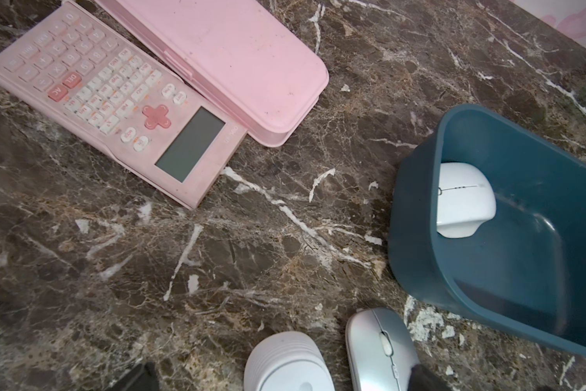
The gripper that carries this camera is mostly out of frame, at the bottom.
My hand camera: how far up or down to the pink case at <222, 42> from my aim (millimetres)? 118 millimeters up.
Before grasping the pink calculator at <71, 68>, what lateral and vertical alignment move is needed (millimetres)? 147 millimeters left, then 100 millimeters up.
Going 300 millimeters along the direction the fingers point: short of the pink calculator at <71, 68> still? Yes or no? No.
